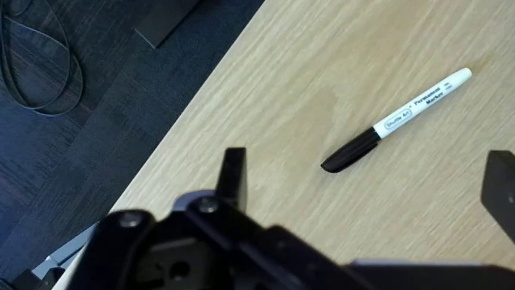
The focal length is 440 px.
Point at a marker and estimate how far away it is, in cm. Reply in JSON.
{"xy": [359, 146], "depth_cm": 35.6}
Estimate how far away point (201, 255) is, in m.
0.114
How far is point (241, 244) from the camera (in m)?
0.092
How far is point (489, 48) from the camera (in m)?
0.349
